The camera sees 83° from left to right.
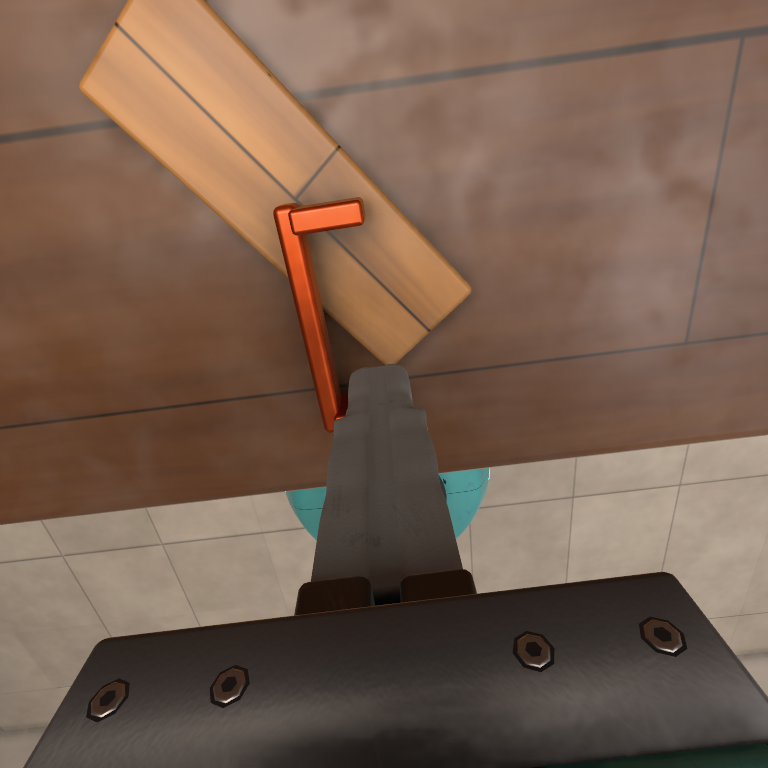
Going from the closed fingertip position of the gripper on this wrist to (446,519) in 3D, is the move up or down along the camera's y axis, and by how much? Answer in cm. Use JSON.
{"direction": "down", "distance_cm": 2.7}

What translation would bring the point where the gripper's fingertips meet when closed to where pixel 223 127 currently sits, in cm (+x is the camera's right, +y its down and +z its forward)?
(-6.6, -10.8, 1.3)

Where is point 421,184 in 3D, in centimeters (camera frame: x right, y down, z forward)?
(1.8, -9.4, 20.3)

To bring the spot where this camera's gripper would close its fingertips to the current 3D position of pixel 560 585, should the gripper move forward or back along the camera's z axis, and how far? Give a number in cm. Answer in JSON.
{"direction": "back", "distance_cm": 10.9}

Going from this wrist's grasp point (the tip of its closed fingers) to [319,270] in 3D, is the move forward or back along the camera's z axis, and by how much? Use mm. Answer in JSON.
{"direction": "forward", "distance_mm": 39}

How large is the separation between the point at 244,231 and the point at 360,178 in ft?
0.191

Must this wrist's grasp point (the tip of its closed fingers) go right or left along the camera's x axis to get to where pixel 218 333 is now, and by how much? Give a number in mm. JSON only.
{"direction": "left", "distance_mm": 87}

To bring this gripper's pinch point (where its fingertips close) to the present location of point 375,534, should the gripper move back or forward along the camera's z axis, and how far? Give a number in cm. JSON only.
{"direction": "back", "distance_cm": 8.2}

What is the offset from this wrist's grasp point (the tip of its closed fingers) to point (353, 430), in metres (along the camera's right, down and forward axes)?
(-0.007, 0.013, -0.046)

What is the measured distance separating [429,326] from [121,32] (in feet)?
0.566

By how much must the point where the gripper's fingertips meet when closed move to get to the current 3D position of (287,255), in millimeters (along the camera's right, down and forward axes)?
(-39, -55, 15)

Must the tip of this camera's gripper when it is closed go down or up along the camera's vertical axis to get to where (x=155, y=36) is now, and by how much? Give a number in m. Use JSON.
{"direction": "up", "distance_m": 0.135}

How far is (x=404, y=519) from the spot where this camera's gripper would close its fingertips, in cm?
8.5

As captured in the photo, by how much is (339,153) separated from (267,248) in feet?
0.173

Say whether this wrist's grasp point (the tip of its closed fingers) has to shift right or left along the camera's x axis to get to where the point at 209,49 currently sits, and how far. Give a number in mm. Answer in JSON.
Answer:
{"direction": "left", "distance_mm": 67}

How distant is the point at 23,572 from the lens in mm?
1297

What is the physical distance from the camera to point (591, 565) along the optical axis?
1.349 metres

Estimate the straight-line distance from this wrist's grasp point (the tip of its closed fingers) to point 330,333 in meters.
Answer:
0.076

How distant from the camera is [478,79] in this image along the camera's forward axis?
186 mm

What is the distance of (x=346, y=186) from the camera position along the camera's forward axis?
0.629 feet
